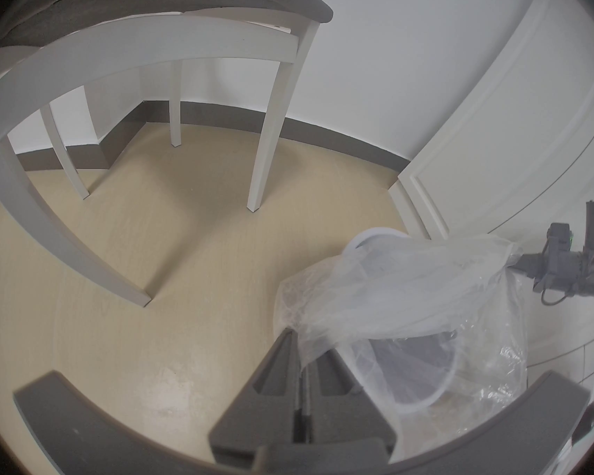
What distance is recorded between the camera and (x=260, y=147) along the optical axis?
1.042 ft

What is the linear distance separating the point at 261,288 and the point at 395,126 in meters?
0.872

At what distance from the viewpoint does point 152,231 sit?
349mm

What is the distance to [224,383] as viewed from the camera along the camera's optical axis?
262mm

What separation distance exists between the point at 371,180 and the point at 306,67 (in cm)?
53.4

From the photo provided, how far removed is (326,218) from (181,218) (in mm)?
399

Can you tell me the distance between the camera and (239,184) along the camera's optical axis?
501 millimetres

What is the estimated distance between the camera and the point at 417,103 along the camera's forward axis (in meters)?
0.571

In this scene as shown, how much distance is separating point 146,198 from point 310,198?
471 mm

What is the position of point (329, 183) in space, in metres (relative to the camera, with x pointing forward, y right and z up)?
(0.641, 0.120, 0.198)

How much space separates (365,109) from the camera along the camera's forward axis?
614 millimetres

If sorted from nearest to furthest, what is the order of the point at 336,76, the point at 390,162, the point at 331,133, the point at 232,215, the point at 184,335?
the point at 184,335 → the point at 232,215 → the point at 336,76 → the point at 331,133 → the point at 390,162

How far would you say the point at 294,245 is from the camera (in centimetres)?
46.0

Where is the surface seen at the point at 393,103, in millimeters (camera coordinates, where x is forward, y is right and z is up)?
(585, 405, 560)

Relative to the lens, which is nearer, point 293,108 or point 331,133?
point 293,108

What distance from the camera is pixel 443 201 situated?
1.625ft

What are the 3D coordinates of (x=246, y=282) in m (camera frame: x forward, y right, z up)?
(0.374, -0.108, -0.097)

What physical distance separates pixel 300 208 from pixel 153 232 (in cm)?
39.2

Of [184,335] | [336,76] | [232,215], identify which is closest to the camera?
[184,335]

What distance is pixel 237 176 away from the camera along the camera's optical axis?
0.511m

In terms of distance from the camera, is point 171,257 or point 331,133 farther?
point 331,133

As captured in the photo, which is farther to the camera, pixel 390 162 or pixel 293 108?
pixel 390 162

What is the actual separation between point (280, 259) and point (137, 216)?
0.372 m
